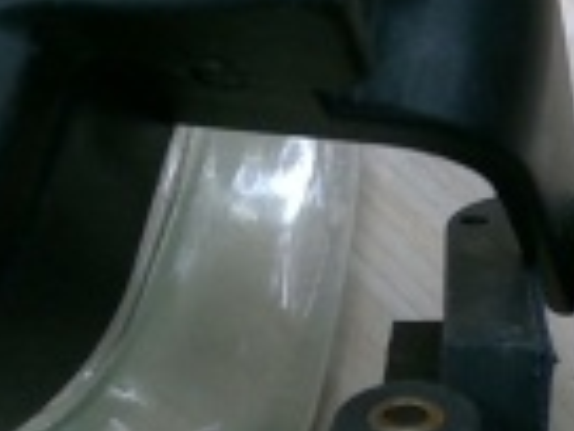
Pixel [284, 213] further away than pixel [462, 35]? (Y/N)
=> Y
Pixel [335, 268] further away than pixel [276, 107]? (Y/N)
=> Y
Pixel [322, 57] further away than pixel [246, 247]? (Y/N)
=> N
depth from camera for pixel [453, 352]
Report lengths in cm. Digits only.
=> 7.5
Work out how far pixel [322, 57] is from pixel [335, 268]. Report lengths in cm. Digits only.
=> 8.1
